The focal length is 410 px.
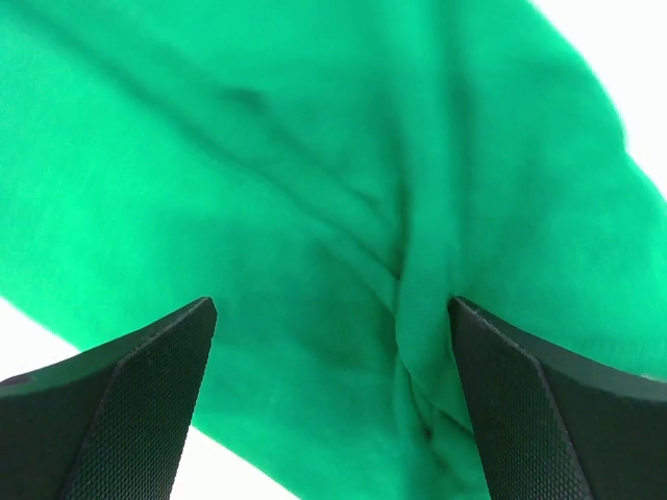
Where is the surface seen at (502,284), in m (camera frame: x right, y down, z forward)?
(0.059, 0.011, 0.142)

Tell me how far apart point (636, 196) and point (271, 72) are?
4.85 inches

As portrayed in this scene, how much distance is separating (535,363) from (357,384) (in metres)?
0.087

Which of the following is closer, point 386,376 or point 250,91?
point 250,91

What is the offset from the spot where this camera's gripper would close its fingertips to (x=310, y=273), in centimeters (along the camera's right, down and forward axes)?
(-0.8, -1.2, 0.5)

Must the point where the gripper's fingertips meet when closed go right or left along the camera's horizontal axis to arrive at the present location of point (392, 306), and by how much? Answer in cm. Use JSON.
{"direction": "right", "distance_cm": 2.3}

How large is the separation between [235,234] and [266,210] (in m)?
0.016

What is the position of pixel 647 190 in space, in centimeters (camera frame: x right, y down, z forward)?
(9.8, -2.0, 12.6)

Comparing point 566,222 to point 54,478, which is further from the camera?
point 566,222

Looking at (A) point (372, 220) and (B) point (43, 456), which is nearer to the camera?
(B) point (43, 456)

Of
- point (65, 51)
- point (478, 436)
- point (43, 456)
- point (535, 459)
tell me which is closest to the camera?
point (43, 456)

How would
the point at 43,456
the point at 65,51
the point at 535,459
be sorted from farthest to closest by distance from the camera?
the point at 65,51 → the point at 535,459 → the point at 43,456

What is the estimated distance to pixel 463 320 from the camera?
13.3 cm

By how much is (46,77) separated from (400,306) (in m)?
0.154

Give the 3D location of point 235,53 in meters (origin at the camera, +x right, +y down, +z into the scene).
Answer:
(-0.033, -0.067, 0.135)

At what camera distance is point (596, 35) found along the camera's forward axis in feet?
0.389

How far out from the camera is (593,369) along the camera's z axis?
8.3 cm

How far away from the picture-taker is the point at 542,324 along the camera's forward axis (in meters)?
0.141

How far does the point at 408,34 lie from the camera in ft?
0.412

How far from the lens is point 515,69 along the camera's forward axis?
0.405ft

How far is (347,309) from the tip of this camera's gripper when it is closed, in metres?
0.010

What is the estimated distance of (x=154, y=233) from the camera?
0.161 metres

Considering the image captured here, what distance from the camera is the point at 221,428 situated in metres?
0.178

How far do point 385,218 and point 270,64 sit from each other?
0.064 m

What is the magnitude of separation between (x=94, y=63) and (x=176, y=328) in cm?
10.1

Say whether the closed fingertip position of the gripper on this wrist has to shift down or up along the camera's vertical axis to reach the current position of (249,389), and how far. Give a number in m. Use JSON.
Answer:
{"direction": "down", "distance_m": 0.037}

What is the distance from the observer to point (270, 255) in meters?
0.155
